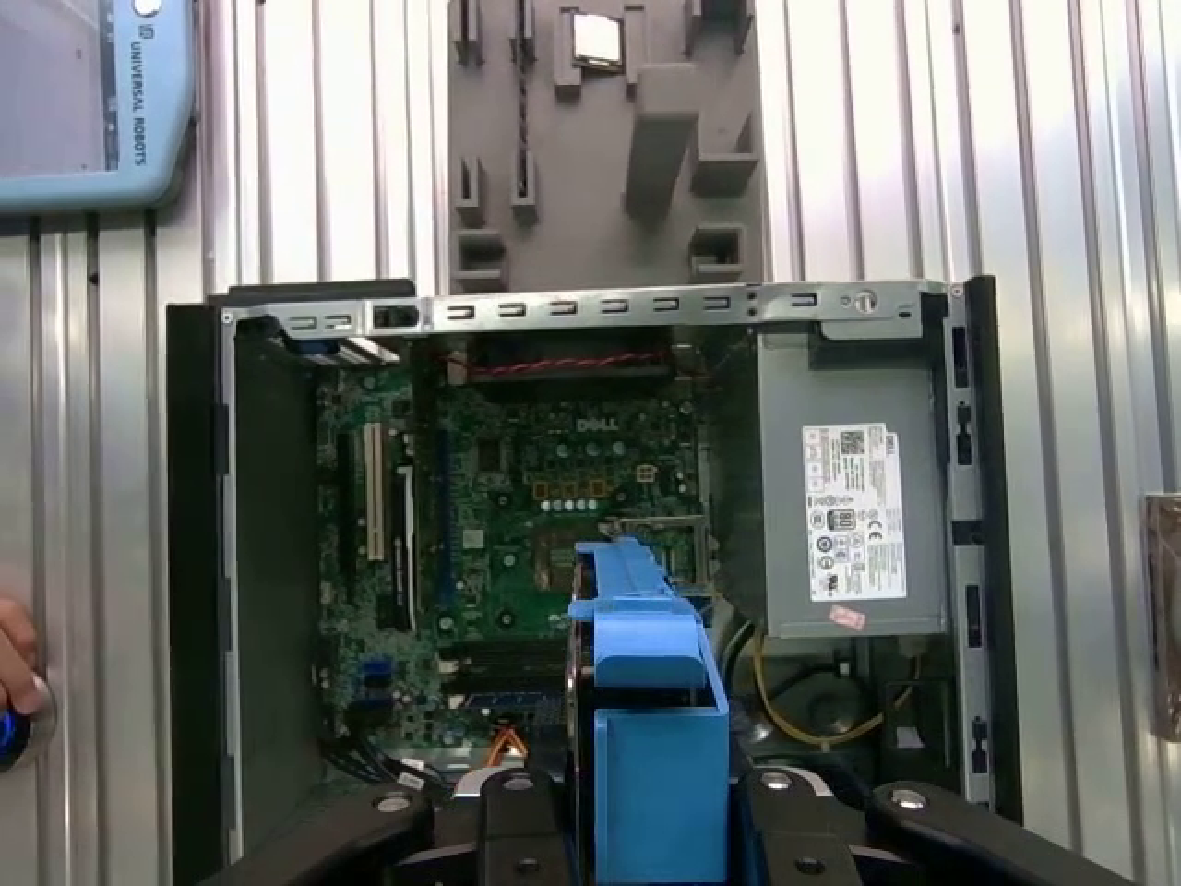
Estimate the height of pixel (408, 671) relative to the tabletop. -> approx. 2.3 centimetres
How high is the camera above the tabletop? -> approx. 48.6 centimetres
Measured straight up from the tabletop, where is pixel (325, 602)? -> approx. 2.3 centimetres
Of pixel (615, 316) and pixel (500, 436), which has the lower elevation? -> pixel (500, 436)
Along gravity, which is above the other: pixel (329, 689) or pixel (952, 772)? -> pixel (952, 772)
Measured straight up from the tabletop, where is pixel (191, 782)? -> approx. 17.6 centimetres
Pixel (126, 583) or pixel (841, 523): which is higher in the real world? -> pixel (841, 523)
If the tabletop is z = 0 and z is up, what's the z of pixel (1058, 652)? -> approx. 0.0 centimetres
